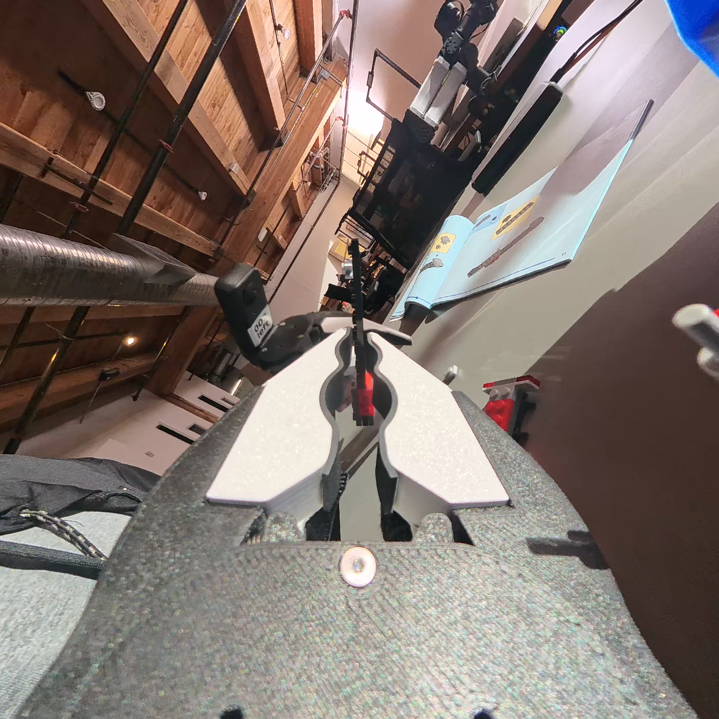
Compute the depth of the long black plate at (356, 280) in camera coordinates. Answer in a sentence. The long black plate at (356, 280) appears at a camera distance of 13.5 centimetres.
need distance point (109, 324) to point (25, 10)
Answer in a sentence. Measured in 3D, the distance from point (109, 324) to point (25, 10) is 318.5 centimetres.
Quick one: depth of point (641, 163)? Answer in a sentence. Point (641, 163) appears at a camera distance of 17.5 centimetres.
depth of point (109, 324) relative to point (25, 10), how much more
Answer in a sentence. The difference in camera distance, point (109, 324) minus point (25, 10), is 231.9 centimetres.
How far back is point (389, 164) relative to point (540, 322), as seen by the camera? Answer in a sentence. Relative to the camera, point (389, 164) is deeper than point (540, 322) by 110.8 centimetres.
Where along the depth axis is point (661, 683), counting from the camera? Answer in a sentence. Looking through the camera, point (661, 683) is about 4.3 centimetres away.
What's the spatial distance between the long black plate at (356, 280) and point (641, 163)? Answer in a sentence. The direct distance between the long black plate at (356, 280) and point (641, 163) works out to 18.7 centimetres.
